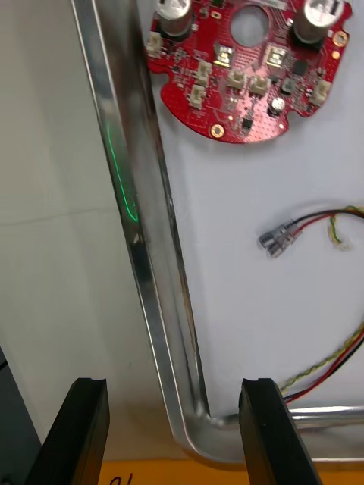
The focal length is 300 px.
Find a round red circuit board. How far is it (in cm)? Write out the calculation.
Location: (249, 67)
Edge pixels: (152, 72), (336, 72)
Apparent span = 336 - 152 = 184 px
Real span ≈ 8.7 cm
Depth = focal length · real span / apparent span = 300 · 8.7 / 184 = 14.2 cm
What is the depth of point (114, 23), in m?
0.14
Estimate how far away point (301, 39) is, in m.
0.14
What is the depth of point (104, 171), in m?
0.18
